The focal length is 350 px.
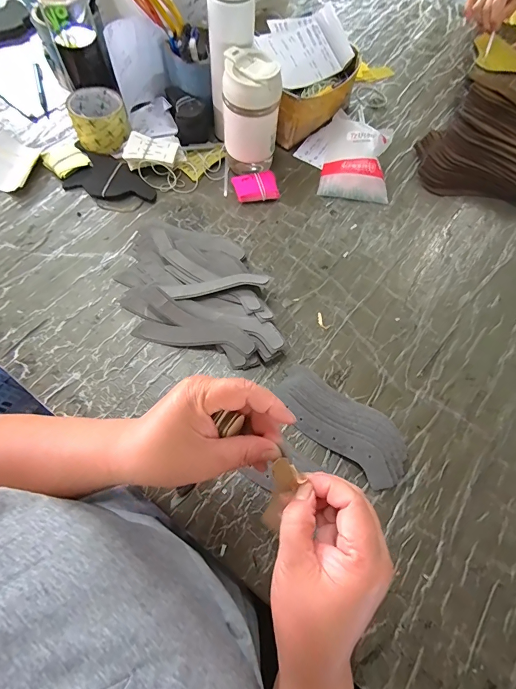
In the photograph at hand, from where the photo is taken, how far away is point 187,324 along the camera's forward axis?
45.5 centimetres

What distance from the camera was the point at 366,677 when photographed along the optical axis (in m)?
0.333

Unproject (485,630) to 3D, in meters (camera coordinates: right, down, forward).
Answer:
(0.233, 0.292, 0.354)

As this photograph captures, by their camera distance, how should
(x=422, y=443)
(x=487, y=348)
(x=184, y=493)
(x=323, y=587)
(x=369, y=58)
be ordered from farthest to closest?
(x=369, y=58) > (x=487, y=348) > (x=422, y=443) > (x=184, y=493) > (x=323, y=587)

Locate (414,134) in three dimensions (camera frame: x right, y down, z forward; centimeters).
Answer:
(29.7, -39.9, 65.7)

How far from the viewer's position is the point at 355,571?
20.6 cm

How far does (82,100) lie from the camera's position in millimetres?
564

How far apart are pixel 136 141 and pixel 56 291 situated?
0.278 m

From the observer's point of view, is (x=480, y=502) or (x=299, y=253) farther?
(x=299, y=253)

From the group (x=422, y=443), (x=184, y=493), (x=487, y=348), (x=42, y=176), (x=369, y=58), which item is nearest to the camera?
(x=184, y=493)

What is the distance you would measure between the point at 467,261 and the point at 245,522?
0.505 m

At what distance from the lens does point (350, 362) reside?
0.469 m

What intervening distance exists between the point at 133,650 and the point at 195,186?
0.580m

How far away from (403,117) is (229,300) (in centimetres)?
53.7

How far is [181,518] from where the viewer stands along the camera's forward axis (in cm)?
38.1

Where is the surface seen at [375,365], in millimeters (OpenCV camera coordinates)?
(160, 28, 469)

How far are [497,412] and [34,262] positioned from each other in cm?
67.0

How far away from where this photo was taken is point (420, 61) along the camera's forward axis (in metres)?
0.737

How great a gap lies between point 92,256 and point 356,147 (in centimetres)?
46.2

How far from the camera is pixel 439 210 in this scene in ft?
1.927

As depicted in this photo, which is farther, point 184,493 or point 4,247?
point 4,247

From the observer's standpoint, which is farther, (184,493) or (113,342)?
(113,342)

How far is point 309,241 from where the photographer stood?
54.5 centimetres
